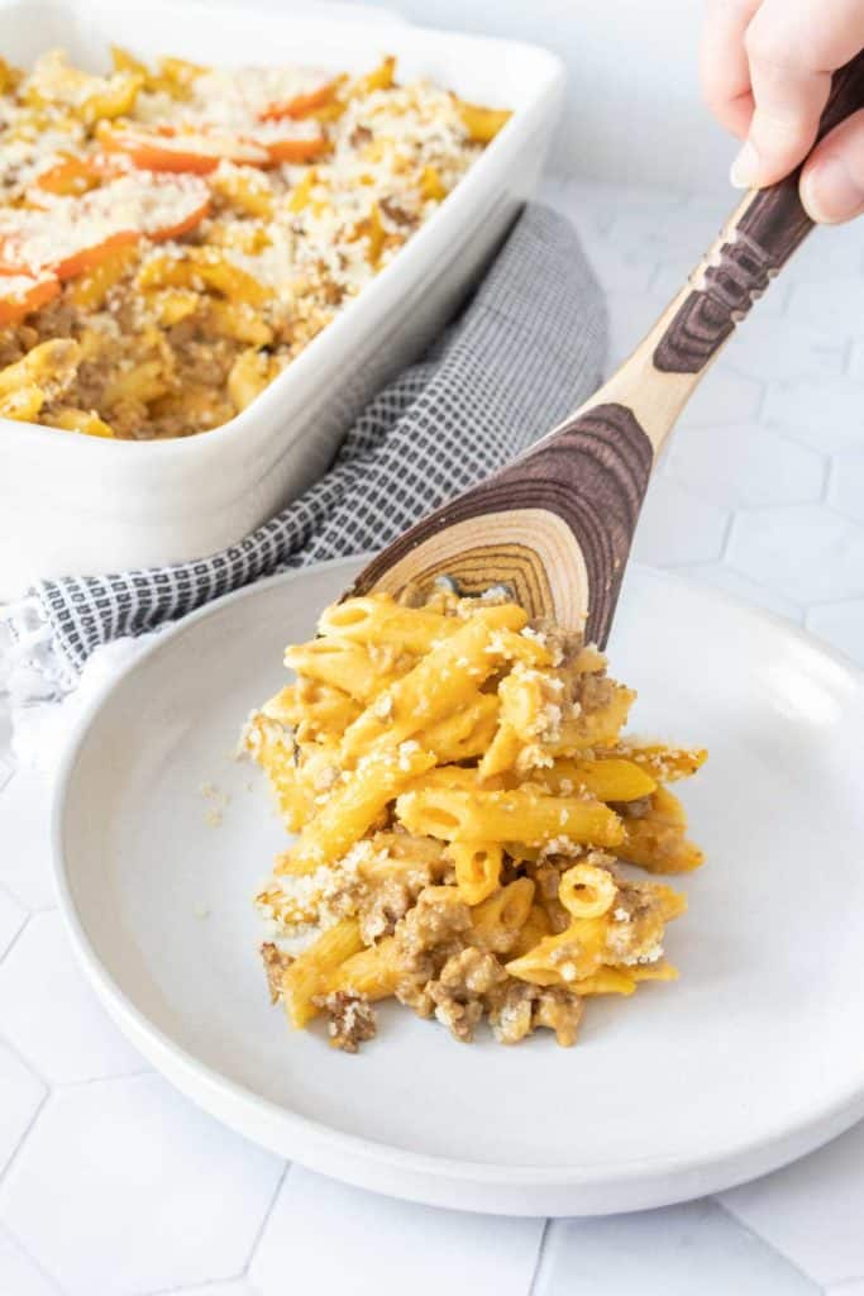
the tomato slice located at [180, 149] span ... 6.0 cm.
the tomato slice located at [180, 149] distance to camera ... 88.6 cm.
